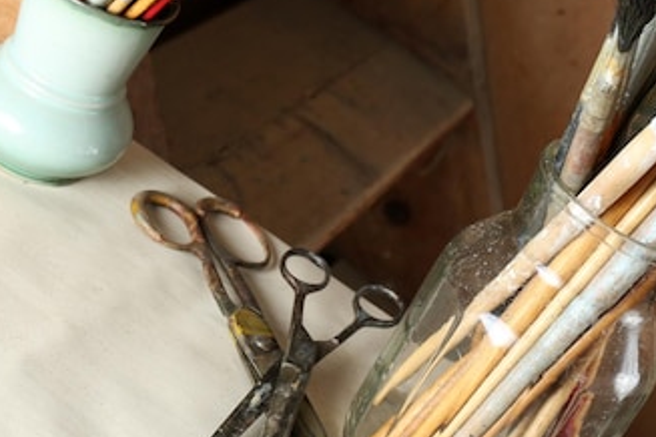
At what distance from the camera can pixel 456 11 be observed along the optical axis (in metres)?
1.55

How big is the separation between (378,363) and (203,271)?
0.54 ft

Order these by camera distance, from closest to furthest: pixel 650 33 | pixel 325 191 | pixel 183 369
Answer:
pixel 650 33, pixel 183 369, pixel 325 191

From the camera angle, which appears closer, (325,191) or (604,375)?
(604,375)

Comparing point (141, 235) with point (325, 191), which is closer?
point (141, 235)

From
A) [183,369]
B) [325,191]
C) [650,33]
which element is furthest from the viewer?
[325,191]

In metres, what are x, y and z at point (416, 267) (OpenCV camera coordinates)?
(0.11, 0.06, 1.75)

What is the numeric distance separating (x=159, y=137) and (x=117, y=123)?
0.70ft

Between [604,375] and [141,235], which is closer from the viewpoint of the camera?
[604,375]

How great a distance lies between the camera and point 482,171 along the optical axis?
1.63m

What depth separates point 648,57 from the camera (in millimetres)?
726

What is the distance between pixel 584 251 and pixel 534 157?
98cm

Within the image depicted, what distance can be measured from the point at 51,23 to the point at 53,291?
18 centimetres

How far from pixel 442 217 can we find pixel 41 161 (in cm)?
85

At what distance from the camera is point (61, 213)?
0.95 m

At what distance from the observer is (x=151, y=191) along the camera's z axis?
99 cm

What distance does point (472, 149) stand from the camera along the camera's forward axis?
162 cm

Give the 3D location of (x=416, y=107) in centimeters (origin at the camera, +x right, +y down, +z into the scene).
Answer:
(10, -13, 155)

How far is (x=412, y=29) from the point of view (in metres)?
1.60

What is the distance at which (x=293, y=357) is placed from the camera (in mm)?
868

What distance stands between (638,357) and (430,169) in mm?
900

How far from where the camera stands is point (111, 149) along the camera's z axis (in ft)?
3.08

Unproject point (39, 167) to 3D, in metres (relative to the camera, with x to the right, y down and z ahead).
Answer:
(-0.20, -0.04, 0.93)
